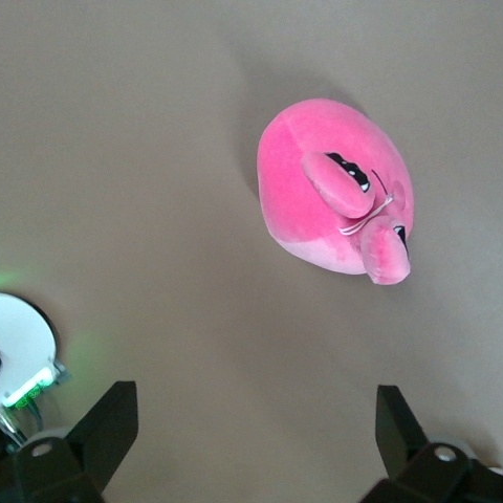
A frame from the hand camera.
**Determine the displacement, expressed in the gripper frame, that brings the fingertips to the pink toy near (334, 178).**
Right: 4.7 cm, up: 10.6 cm and forward: 13.4 cm.

